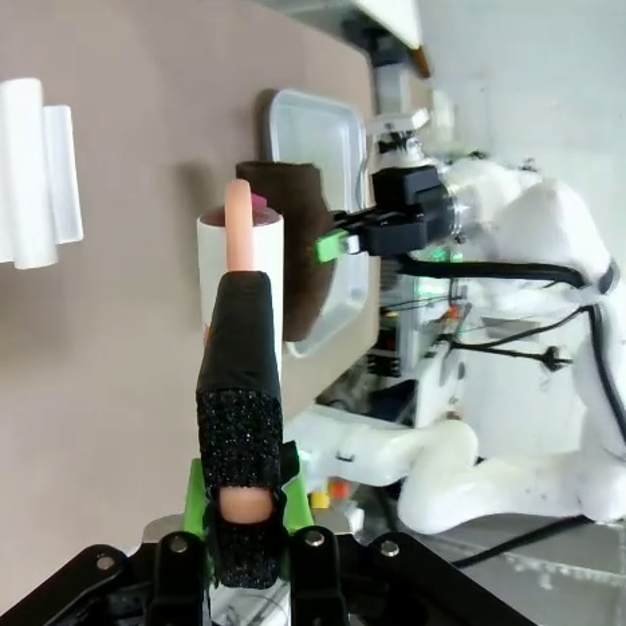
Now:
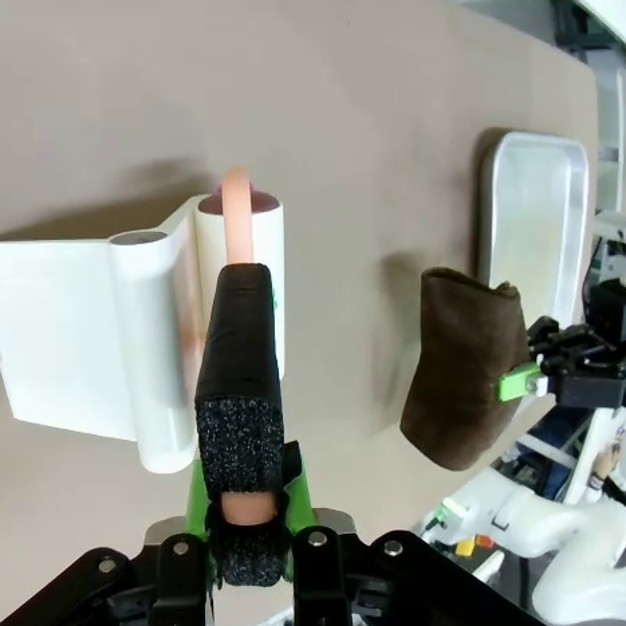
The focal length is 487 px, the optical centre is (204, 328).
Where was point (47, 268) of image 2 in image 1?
out of view
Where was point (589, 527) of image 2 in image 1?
[434, 440]
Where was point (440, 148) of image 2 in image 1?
[225, 98]
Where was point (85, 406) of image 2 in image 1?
out of view
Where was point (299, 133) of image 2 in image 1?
[115, 74]
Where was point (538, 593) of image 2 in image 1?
[403, 503]
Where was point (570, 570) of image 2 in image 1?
[427, 475]
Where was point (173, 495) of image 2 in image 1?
[35, 372]
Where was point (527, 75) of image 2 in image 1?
[300, 52]
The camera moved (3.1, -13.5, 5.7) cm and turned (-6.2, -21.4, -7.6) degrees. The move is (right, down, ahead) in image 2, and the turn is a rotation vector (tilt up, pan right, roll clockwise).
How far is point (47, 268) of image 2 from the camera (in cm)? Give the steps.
Match in image 1: out of view, so can't triangulate
Estimated depth ≈ 21.1 cm
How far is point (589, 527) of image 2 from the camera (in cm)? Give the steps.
Match in image 1: (434, 440)
Lens distortion: too large to triangulate
Estimated depth ≈ 59.0 cm
